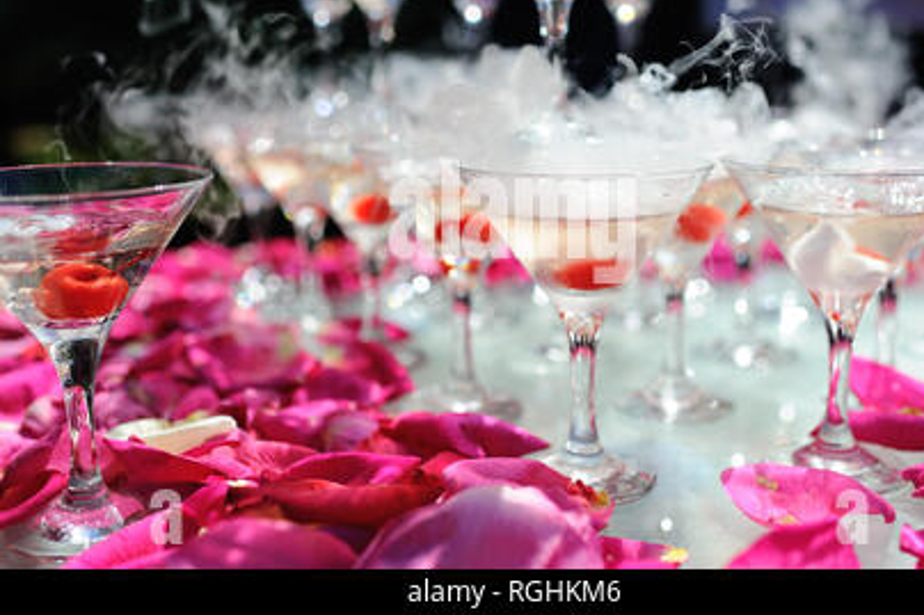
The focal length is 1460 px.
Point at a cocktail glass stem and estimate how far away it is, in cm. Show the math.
Pixel: (85, 467)
Opposite edges: (78, 339), (83, 545)
Apparent span = √((83 - 78)² + (545 - 339)²) = 206 px
Real span ≈ 7.9 cm
Depth = focal length × real span / apparent span = 1460 × 7.9 / 206 = 56.0 cm
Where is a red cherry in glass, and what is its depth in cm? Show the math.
Pixel: (81, 291)
Opposite edges: (35, 298), (126, 286)
Apparent span = √((126 - 35)² + (298 - 286)²) = 92 px
Real span ≈ 3.4 cm
Depth = focal length × real span / apparent span = 1460 × 3.4 / 92 = 54.0 cm
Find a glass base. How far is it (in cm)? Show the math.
Pixel: (463, 401)
Opposite edges: (403, 398), (520, 408)
Apparent span = √((520 - 403)² + (408 - 398)²) = 117 px
Real span ≈ 5.7 cm
Depth = focal length × real span / apparent span = 1460 × 5.7 / 117 = 71.1 cm
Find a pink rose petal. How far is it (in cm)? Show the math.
Pixel: (486, 536)
Opposite edges: (369, 545), (595, 538)
Apparent span = √((595 - 369)² + (545 - 538)²) = 226 px
Real span ≈ 7.5 cm
Depth = focal length × real span / apparent span = 1460 × 7.5 / 226 = 48.5 cm
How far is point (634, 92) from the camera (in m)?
0.657
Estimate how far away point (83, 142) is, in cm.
75.0
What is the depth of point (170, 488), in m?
0.575
